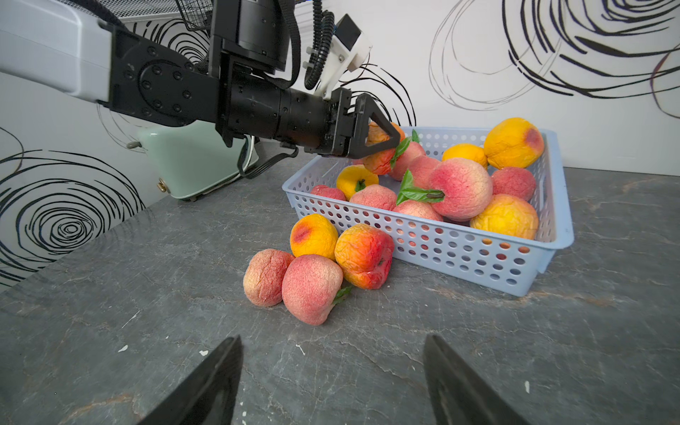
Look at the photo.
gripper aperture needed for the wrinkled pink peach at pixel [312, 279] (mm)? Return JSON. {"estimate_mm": 57}
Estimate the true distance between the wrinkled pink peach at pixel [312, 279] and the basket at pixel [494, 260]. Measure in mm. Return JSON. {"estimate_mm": 186}
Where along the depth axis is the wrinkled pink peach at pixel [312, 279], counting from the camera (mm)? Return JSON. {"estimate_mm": 241}
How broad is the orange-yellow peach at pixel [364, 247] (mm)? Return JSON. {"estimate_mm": 71}
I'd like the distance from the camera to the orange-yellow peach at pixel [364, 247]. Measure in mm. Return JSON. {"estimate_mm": 266}
